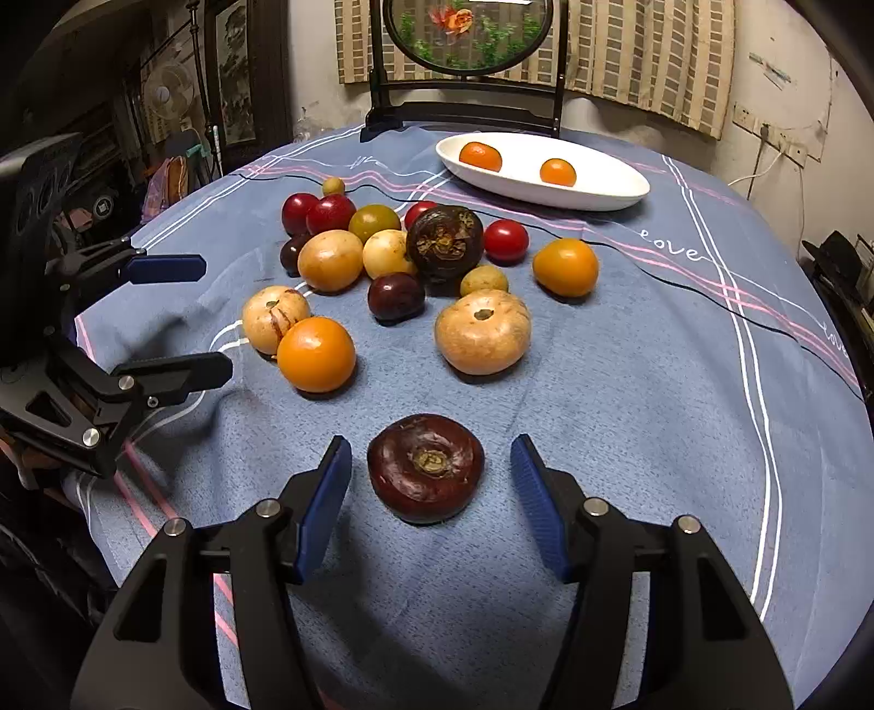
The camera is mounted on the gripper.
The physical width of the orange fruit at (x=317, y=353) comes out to 3.5 centimeters.
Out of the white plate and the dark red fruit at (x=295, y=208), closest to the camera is the dark red fruit.
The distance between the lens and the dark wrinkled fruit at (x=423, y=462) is 11.4 centimeters.
